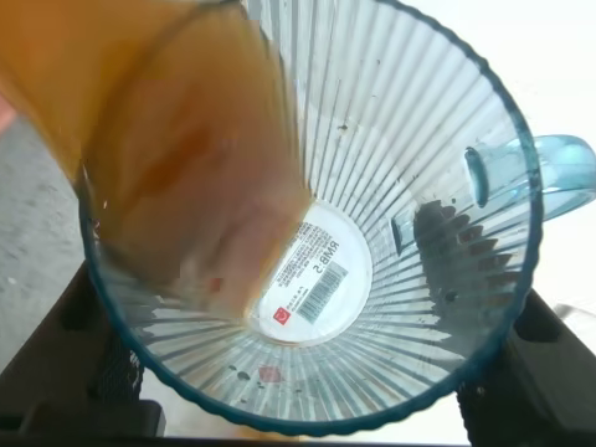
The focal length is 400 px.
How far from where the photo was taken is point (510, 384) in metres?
0.08

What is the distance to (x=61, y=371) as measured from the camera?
0.07 m

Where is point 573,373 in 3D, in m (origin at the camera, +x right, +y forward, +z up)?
(0.049, 0.076, -0.027)

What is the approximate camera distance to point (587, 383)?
74 millimetres

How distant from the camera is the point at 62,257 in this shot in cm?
25.7

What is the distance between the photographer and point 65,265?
0.855 feet

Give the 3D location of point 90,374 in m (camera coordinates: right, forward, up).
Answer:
(-0.036, 0.067, -0.026)

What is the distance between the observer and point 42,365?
0.217 ft

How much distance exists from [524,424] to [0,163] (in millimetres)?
237

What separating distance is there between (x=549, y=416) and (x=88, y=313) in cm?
8.6

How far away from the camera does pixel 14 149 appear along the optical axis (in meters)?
0.20

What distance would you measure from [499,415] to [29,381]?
0.09 meters

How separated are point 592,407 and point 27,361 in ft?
0.32

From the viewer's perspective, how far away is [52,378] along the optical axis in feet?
0.21
